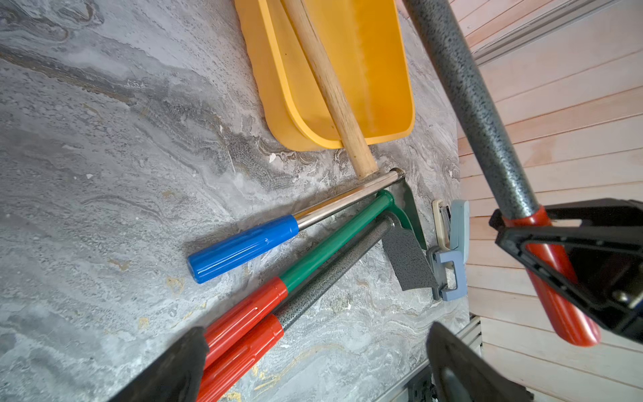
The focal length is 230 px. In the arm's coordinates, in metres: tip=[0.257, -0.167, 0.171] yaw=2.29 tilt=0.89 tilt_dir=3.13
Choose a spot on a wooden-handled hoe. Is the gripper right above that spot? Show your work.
Wooden-handled hoe: pixel (326, 80)
Where the gripper would land: (210, 282)
Offset right in the image ≈ 0.072 m
Offset up in the image ≈ 0.180 m
Image right, in the arm's axes = (cos(yaw), sin(yaw)) = (cos(2.29), sin(2.29)) = (-0.659, 0.752)
Image up, in the arm's axes = (-sin(yaw), cos(yaw)) = (-0.752, -0.659)
Move = offset right × image right + offset up × image up = 0.072 × (-0.659, 0.752) + 0.180 × (-0.752, -0.659) = (-0.183, -0.064) m
New position = tip + move = (0.257, -0.167) + (-0.183, -0.064) = (0.074, -0.231) m
Length of the move = √((-0.183)² + (-0.064)²) = 0.194 m
Lined up (within 0.02 m)? 0.194 ≥ 0.02, so no
